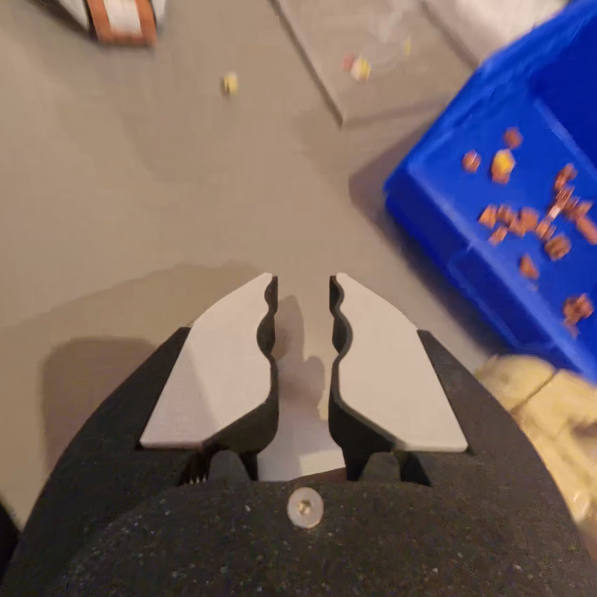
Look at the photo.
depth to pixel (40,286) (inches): 5.8
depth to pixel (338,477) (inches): 6.6
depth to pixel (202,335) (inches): 3.6
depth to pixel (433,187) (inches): 6.8
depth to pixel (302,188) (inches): 8.2
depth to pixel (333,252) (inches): 8.0
